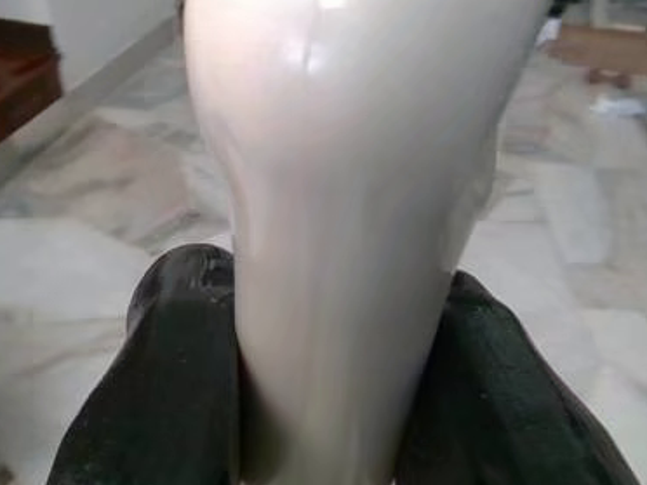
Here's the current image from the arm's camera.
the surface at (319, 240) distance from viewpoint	6 centimetres
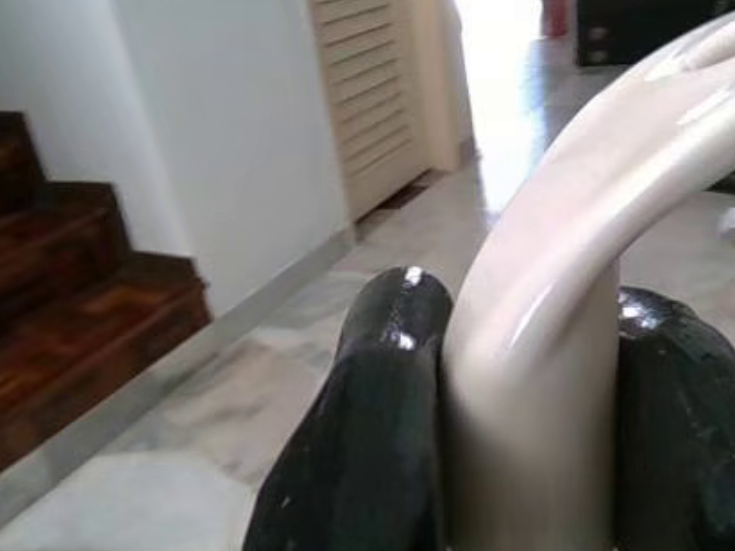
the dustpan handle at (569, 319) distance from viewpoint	6 centimetres
